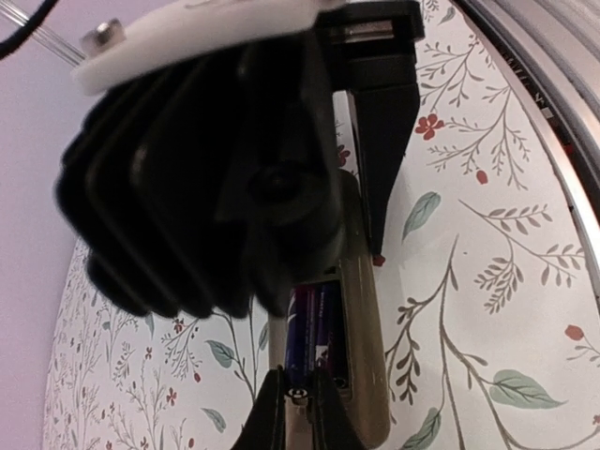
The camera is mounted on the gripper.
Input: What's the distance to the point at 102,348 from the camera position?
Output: Measured from the camera, the point at 102,348 is 0.303 m away.
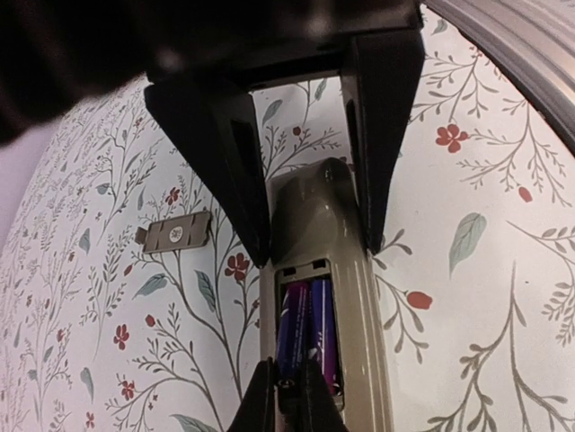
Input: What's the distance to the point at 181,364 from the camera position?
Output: Measured from the camera, the point at 181,364 is 0.141 m away.
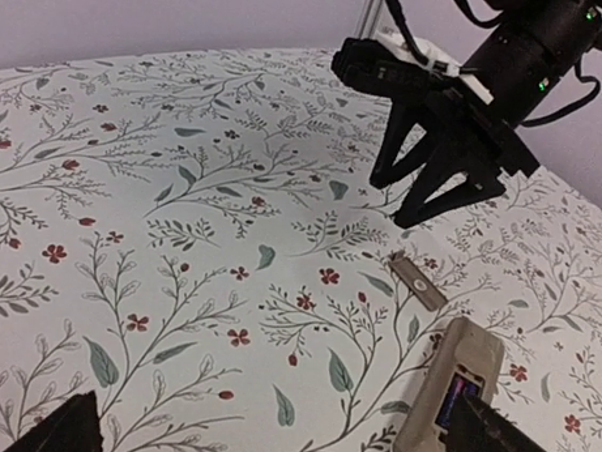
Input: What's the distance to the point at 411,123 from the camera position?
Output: Measured from the camera, the point at 411,123 is 0.304 m away.
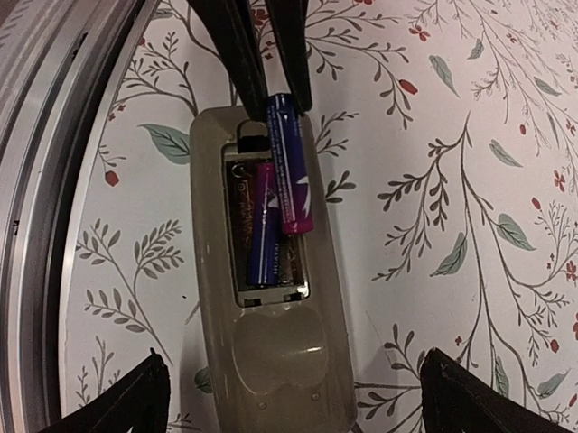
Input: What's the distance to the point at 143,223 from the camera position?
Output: Measured from the camera, the point at 143,223 is 0.119 m away.
